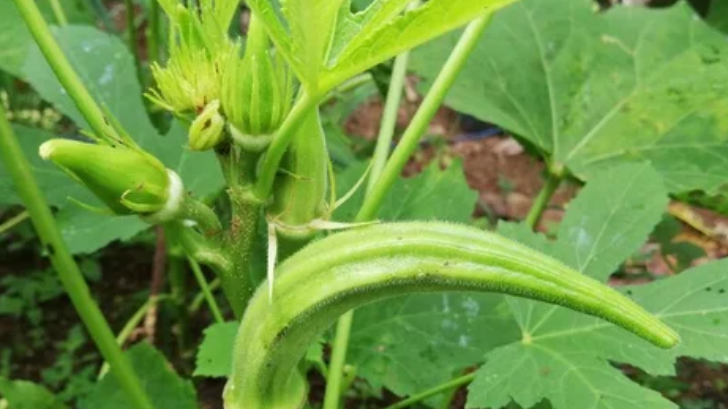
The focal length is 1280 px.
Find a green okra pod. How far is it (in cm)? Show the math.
Location: (392, 277)
Opposite edges: (237, 337), (638, 305)
Apparent size = √((638 − 237)² + (337 − 305)²) = 402 px
Actual size ≈ 11.3 cm
Depth = focal length × actual size / apparent size = 1280 × 11.3 / 402 = 36.0 cm
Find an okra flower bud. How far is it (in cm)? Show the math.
Location: (119, 177)
Opposite edges: (43, 144), (179, 202)
Apparent size = √((179 − 43)² + (202 − 144)²) = 148 px
Actual size ≈ 3.9 cm
Depth = focal length × actual size / apparent size = 1280 × 3.9 / 148 = 33.7 cm
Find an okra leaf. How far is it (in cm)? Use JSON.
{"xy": [643, 101], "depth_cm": 60.1}
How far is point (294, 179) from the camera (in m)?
0.361
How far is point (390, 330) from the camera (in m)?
0.496
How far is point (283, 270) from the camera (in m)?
0.362
